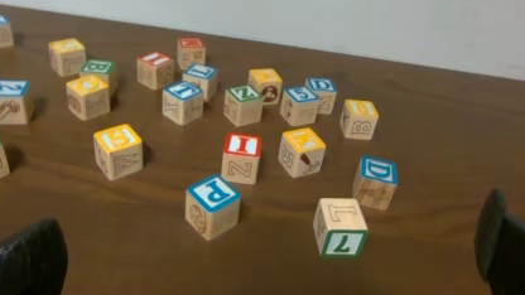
Is a rightward move in the image the correct choice for getting from the block at pixel (212, 196) to the wooden cube at pixel (341, 227)?
yes
Which of the gripper's sides, right or left, faces away from the wooden cube at pixel (341, 227) from the wrist camera's view?
left
